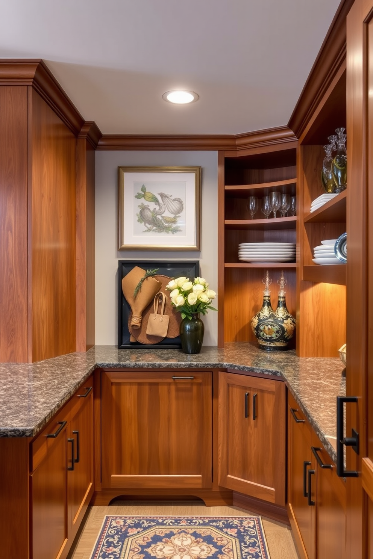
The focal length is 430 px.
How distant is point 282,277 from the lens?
118 inches

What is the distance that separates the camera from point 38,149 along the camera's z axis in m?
2.22

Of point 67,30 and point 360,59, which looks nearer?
point 360,59

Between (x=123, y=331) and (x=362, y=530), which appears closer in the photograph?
(x=362, y=530)

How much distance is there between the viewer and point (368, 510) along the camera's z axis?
1.03m

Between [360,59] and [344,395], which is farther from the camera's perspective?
[344,395]

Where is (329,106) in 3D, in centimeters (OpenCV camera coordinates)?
(69, -83, 205)

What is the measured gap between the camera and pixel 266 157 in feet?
9.78

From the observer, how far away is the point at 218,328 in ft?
9.88

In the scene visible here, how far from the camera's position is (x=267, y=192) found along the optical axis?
3.05 meters

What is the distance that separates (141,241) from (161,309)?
19.8 inches

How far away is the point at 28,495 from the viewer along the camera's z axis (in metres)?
1.47

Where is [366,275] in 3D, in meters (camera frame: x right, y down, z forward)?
(0.44, -0.01, 1.04)

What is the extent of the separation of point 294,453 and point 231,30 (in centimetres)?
198

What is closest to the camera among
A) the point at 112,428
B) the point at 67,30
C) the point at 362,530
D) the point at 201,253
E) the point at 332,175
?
the point at 362,530

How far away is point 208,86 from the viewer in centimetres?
222

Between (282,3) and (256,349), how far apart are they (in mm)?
2018

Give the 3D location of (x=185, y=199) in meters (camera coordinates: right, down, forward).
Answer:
(-0.01, -0.57, 3.04)

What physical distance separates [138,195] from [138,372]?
125 centimetres

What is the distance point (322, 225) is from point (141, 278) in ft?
4.08

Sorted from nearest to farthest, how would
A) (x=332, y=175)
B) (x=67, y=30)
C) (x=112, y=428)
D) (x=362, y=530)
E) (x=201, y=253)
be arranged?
(x=362, y=530), (x=67, y=30), (x=332, y=175), (x=112, y=428), (x=201, y=253)

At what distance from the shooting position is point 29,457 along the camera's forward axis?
1472mm

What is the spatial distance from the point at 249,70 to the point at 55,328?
172cm
